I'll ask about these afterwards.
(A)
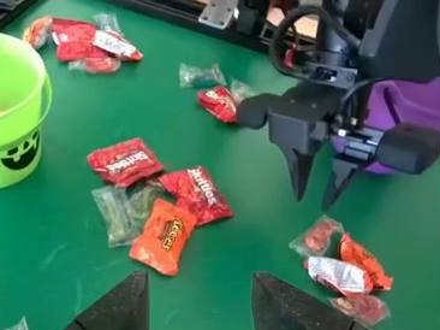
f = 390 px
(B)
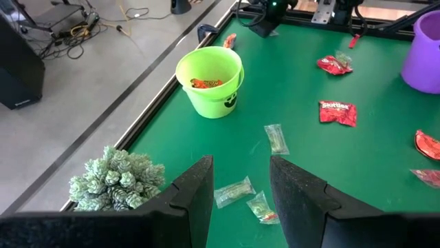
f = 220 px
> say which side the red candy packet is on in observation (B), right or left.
Right.
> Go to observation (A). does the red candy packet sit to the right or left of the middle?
Left.
